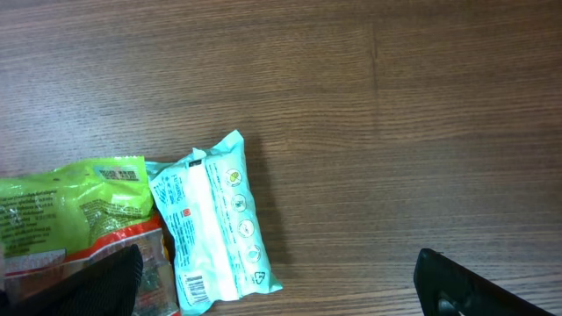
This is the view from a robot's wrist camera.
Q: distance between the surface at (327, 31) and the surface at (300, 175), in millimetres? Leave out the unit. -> 121
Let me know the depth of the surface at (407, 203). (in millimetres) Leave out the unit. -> 231
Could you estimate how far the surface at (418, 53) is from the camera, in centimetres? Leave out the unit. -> 23.3
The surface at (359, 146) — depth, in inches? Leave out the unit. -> 9.2
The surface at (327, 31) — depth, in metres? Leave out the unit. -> 0.235
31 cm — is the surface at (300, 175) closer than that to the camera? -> Yes.
